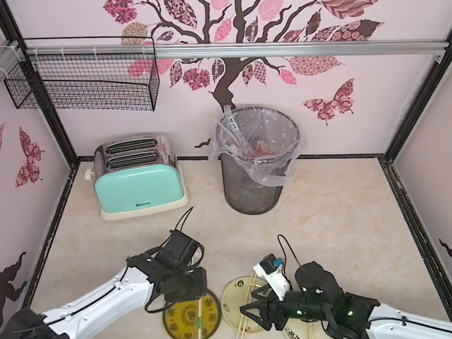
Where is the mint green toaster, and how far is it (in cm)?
(136, 175), 94.2 cm
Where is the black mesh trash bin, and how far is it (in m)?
(257, 146), 1.096 m
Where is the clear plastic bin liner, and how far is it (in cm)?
(267, 140), 105.9 cm
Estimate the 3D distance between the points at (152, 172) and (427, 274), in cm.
83.2
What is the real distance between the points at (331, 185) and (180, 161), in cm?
54.8
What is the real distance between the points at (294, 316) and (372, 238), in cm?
47.3
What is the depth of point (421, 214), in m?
1.13
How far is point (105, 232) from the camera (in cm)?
103.3
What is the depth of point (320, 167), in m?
1.22
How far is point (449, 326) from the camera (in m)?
0.51
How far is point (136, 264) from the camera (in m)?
0.60
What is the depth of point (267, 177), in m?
0.91
